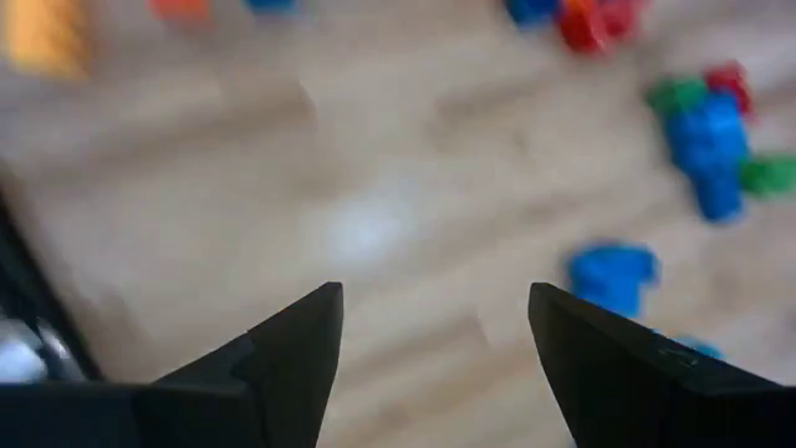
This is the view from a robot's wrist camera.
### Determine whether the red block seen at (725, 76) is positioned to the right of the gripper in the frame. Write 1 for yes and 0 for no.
1

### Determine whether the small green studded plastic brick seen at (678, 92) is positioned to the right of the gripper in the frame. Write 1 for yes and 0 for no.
1

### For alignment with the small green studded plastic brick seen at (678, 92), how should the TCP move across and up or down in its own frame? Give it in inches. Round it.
right 9 in and up 2 in

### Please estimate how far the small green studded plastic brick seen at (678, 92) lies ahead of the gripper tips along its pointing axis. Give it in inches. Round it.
11 in

